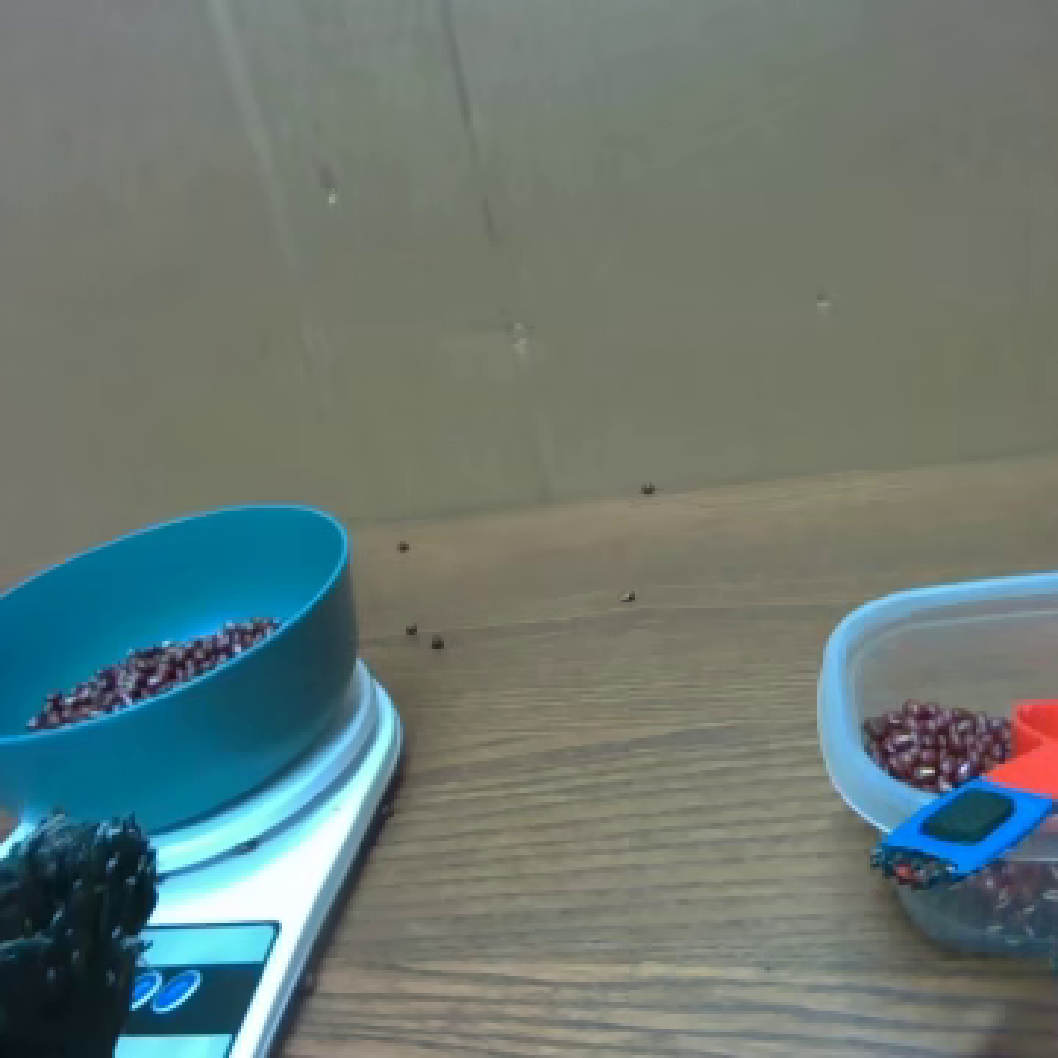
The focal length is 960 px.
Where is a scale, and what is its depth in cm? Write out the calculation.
Pixel: (260, 865)
Opposite edges: (174, 829), (338, 908)
Apparent size = sqrt((338 - 174)**2 + (908 - 829)**2) = 182 px
Real size ~ 6.6 cm
Depth = focal length * real size / apparent size = 960 * 6.6 / 182 = 34.8 cm
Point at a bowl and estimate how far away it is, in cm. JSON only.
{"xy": [154, 762], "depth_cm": 31.7}
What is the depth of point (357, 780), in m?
0.38
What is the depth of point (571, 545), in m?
0.59
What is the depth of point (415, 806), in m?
0.40
